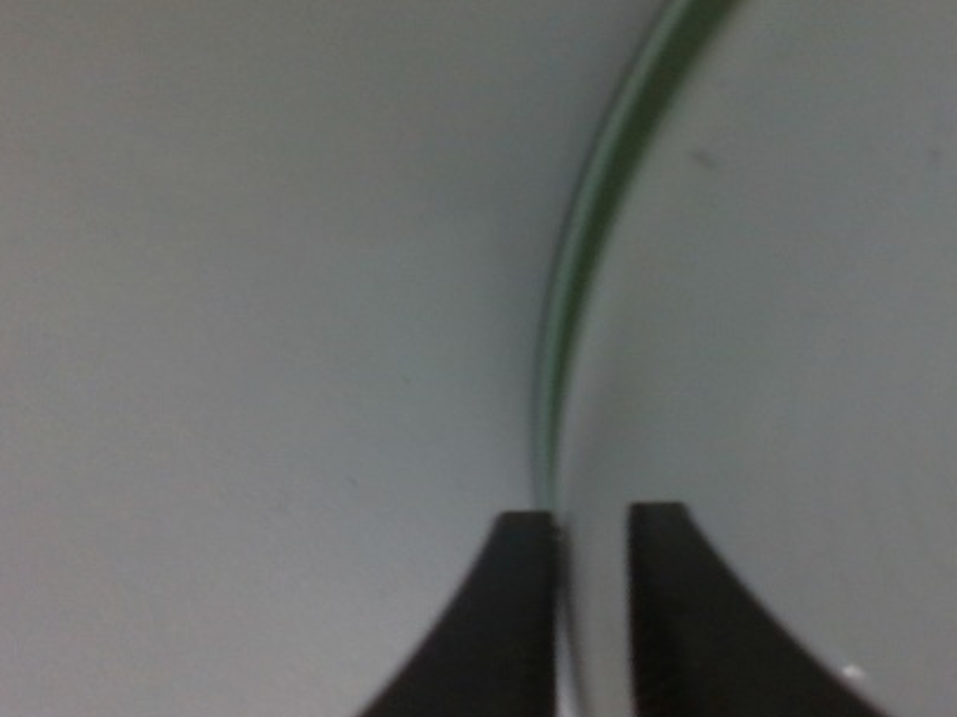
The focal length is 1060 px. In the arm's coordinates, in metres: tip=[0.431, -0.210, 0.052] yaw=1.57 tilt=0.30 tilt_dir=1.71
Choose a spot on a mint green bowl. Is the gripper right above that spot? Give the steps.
Mint green bowl: pixel (607, 165)
Where the gripper would land: (495, 439)
Error right in the picture ~ 0.018 m
Error up in the picture ~ 0.039 m
Picture right, in the arm's axes = (cos(yaw), sin(yaw)) = (cos(1.57), sin(1.57)) = (0.001, 1.000)
Picture up, in the arm's axes = (-sin(yaw), cos(yaw)) = (-1.000, 0.001)
Move = error right * picture right + error up * picture up = 0.018 * (0.001, 1.000) + 0.039 * (-1.000, 0.001) = (-0.039, 0.018) m
Target = tip + move = (0.431, -0.210) + (-0.039, 0.018) = (0.392, -0.192) m
Distance to move = sqrt((-0.039)**2 + 0.018**2) = 0.043 m
Lined up (within 0.02 m)? 0.043 >= 0.02, so no
